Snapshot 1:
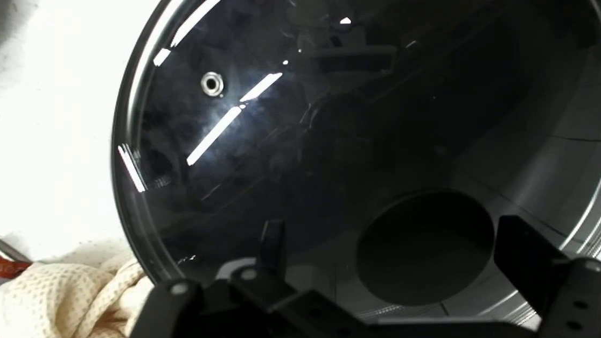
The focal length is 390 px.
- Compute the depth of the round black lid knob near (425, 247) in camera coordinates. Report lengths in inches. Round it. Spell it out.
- Six inches.
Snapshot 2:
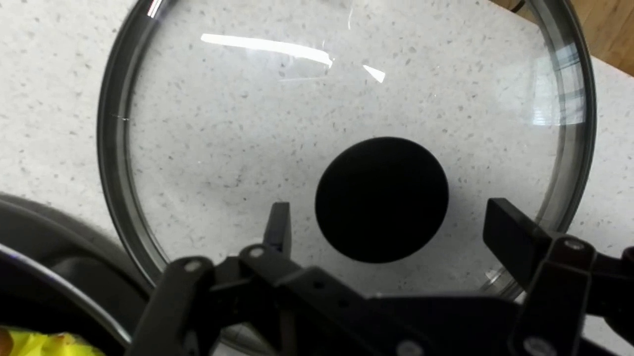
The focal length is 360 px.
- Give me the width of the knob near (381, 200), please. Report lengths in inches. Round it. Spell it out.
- Two inches.
